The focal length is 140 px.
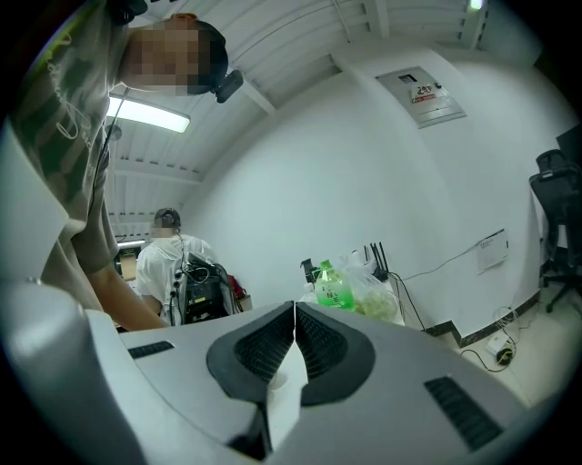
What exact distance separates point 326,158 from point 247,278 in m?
1.583

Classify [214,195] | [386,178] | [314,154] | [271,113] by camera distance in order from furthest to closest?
[214,195] → [271,113] → [314,154] → [386,178]

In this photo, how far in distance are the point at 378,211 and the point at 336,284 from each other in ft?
2.694

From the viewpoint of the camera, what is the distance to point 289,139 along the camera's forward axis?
1258mm

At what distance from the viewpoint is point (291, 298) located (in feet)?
4.390

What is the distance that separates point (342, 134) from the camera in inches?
39.65

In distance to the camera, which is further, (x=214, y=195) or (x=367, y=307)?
(x=214, y=195)

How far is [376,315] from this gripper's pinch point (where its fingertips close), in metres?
0.458

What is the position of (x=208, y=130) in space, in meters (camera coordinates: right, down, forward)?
(-1.145, -1.413, 1.420)

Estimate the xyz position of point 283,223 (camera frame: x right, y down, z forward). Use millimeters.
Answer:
(-99, -104, 1340)

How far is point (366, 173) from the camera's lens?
0.949m

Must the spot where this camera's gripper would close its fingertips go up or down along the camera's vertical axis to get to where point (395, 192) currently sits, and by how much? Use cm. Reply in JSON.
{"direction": "up", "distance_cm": 36.7}

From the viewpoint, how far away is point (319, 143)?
1.113m

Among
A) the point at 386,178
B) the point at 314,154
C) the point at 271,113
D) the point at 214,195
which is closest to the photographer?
the point at 386,178

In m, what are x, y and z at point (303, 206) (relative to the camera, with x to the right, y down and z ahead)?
(0.090, -0.253, 1.228)

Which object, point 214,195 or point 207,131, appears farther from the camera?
point 214,195

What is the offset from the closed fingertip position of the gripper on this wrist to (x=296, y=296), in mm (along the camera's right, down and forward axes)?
(34, 573, 1206)

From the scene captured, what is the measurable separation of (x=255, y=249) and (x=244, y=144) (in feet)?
4.533

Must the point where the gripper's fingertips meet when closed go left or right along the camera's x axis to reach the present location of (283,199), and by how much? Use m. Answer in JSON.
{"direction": "left", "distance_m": 0.092}

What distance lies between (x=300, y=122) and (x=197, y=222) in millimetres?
2301

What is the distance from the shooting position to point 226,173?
1754 millimetres

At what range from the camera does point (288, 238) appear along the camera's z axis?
1.319 m

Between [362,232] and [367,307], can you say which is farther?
[362,232]

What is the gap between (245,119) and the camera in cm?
146.5

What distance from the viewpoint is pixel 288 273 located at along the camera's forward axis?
1341 mm

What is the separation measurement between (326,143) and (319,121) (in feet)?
0.938

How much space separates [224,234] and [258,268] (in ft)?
2.470
